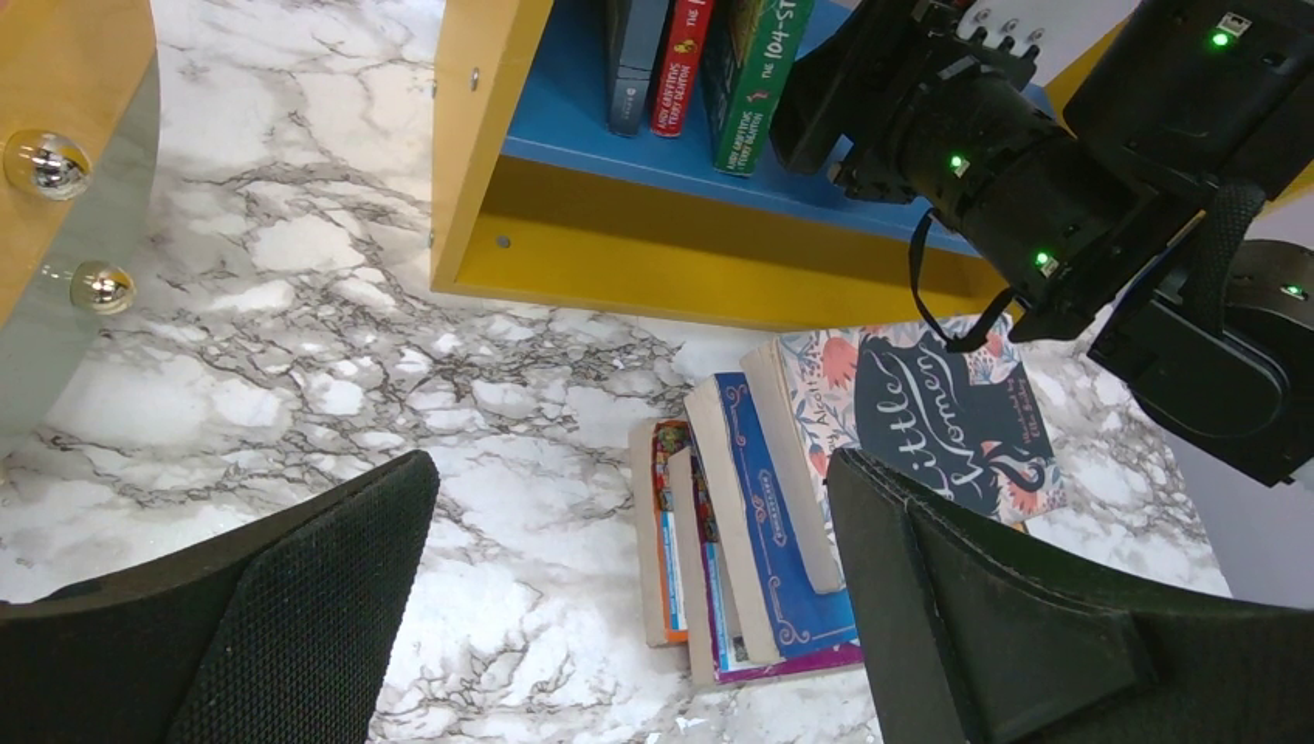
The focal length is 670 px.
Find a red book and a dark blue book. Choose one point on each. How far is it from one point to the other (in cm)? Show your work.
Red book: pixel (687, 68), depth ≈ 31.3 cm
Dark blue book: pixel (795, 620), depth ≈ 32.5 cm
Offset across the image ≈ 26.8 cm
Depth offset = 32.5 − 31.3 = 1.2 cm
Total distance = √(offset across the image² + depth offset²) = √(26.8² + 1.2²) = 26.8 cm
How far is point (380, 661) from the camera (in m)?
0.118
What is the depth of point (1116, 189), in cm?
24.8
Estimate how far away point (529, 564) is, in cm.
37.5
